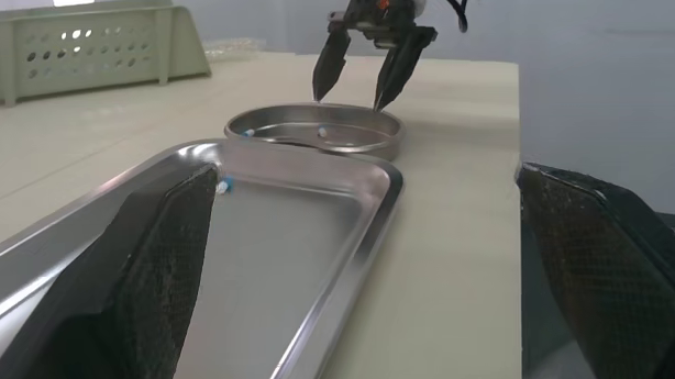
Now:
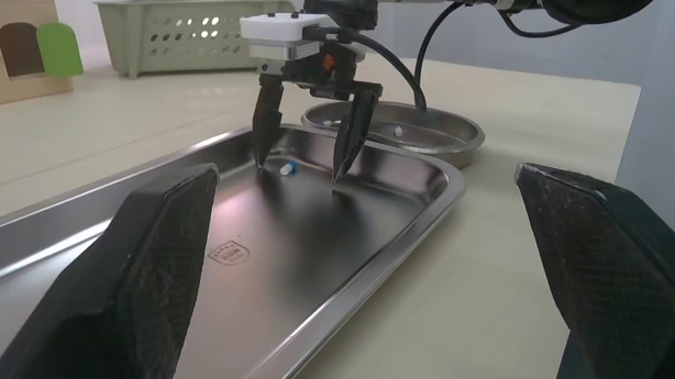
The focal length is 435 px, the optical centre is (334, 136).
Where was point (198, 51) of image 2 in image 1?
[87, 67]
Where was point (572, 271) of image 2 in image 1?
on the gripper
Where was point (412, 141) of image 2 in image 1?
[338, 140]
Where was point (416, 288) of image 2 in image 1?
[384, 286]
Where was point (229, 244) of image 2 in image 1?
hidden
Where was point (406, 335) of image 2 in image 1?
[389, 333]
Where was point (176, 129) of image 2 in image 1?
[83, 159]
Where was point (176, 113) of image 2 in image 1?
[77, 141]
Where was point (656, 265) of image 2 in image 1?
on the gripper
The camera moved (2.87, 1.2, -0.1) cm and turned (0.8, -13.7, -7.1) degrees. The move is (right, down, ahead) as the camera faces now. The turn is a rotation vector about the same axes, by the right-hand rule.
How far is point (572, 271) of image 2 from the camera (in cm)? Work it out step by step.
Same point in image 1: it moves with the camera, so can't triangulate
Estimated depth ≈ 8.0 cm
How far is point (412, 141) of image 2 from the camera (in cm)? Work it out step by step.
Same point in image 1: (338, 140)
Lens distortion: small
Corrected for the turn = (338, 140) rotated by (-0.8, 13.7, 7.1) degrees = (443, 153)
Disparity in x = 443 − 412 = 31 px
Pixels from centre = 443 − 334 = 109 px
Depth = (focal length × move right − pixels from centre × move ahead) ÷ disparity = (435 × 2.87 − 109 × (-0.1)) ÷ 31 = (1248.45 − (-10.9)) ÷ 31 = 1259.35 ÷ 31 = 40.6 cm
